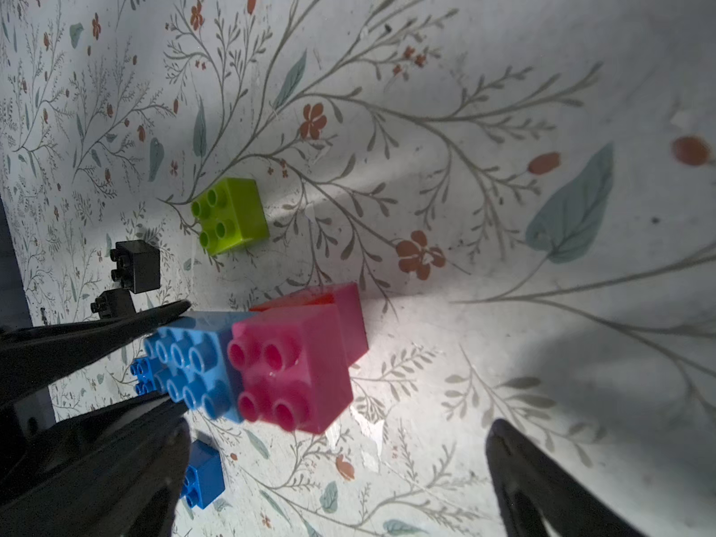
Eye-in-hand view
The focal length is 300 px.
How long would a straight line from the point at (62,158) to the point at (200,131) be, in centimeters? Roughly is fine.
approximately 27 centimeters
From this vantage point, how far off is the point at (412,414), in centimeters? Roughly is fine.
approximately 14 centimeters
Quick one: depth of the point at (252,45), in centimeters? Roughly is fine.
approximately 15 centimeters
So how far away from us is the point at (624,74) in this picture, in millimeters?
approximately 84 millimeters
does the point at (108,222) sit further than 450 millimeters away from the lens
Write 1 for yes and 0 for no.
0
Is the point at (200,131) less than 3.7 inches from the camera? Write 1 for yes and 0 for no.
0
